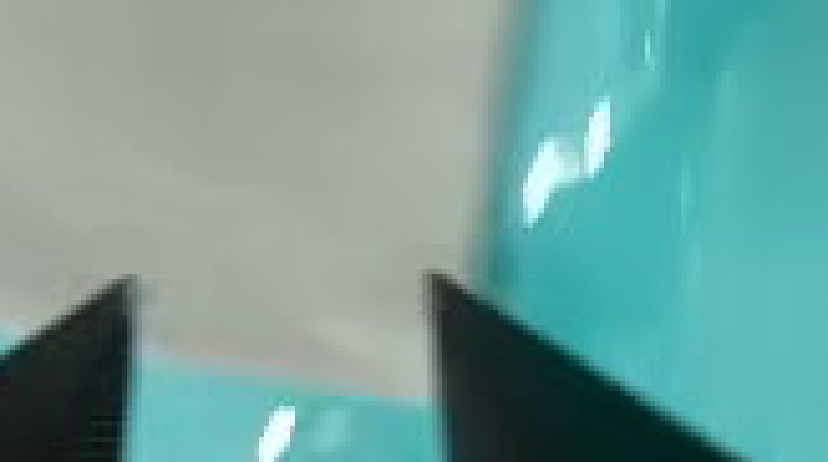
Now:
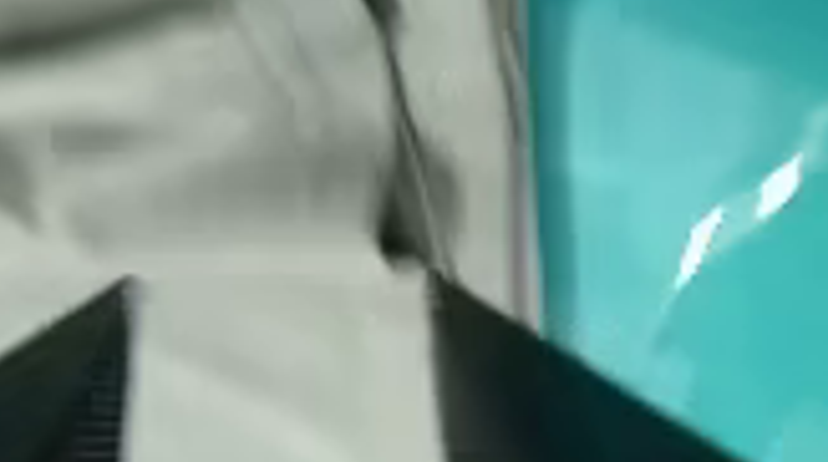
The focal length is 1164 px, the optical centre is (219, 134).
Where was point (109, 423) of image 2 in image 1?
on the gripper
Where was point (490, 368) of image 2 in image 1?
on the gripper
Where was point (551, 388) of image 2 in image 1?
on the gripper
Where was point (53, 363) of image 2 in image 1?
on the gripper
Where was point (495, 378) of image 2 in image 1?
on the gripper
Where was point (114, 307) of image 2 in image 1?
on the gripper
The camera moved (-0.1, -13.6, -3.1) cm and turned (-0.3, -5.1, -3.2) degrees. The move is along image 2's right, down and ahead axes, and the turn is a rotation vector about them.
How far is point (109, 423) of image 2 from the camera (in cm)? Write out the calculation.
Same point in image 1: it moves with the camera, so can't triangulate
Depth ≈ 14.4 cm
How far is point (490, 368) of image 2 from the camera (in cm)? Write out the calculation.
Same point in image 1: it moves with the camera, so can't triangulate
Depth ≈ 14.5 cm
